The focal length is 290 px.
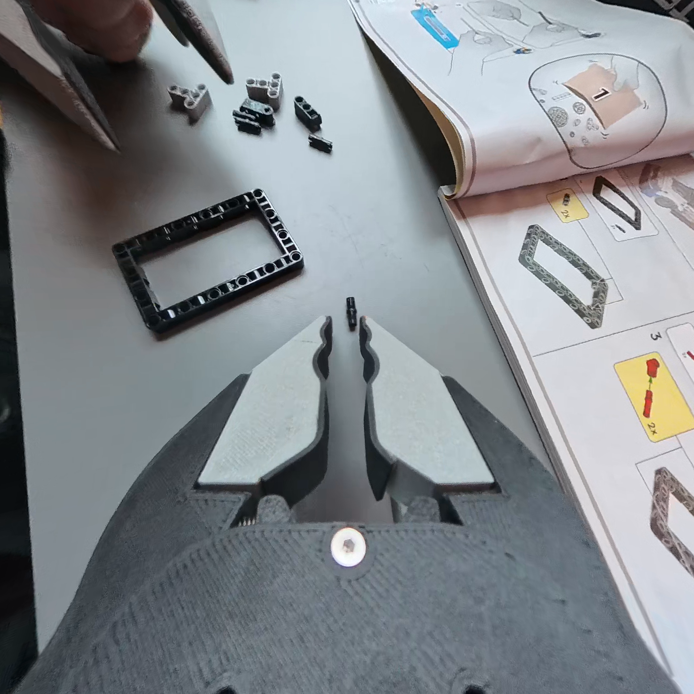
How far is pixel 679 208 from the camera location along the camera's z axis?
0.627 ft

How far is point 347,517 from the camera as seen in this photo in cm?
13.4

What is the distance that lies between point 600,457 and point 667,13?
0.345 meters

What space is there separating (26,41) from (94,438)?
6.21 inches

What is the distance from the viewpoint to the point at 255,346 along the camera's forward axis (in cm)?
15.4

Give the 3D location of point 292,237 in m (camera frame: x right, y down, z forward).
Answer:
(-0.032, -0.066, 0.175)

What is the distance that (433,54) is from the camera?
204 mm

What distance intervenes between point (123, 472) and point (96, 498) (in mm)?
14

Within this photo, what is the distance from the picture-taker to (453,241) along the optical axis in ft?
0.596

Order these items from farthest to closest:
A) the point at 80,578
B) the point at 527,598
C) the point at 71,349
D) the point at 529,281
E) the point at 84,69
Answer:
the point at 84,69
the point at 529,281
the point at 71,349
the point at 80,578
the point at 527,598

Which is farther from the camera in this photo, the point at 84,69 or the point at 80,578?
the point at 84,69

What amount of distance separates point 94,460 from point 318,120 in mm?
234

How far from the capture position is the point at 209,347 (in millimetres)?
153

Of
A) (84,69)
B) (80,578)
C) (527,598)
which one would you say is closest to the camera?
(527,598)

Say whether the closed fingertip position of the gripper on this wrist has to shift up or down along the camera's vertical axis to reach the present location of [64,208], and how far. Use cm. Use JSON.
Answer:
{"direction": "up", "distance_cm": 6.7}

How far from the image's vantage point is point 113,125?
0.623 feet

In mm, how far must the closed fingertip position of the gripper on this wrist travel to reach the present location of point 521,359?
95

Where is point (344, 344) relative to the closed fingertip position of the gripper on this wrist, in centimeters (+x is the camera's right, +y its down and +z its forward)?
(-0.1, 1.3, 0.5)

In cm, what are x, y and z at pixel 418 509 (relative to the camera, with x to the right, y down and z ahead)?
(1.4, 3.3, 5.8)

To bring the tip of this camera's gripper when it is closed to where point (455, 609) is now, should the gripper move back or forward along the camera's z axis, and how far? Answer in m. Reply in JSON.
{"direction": "back", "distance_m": 0.110}

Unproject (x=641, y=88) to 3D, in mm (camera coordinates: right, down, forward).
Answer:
(175, -153, 173)

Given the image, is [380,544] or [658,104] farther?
[658,104]

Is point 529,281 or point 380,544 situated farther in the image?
point 529,281

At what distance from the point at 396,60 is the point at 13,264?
0.266 m

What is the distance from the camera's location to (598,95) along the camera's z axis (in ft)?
0.553

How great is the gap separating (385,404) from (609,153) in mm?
216

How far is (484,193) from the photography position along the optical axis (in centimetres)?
18.6
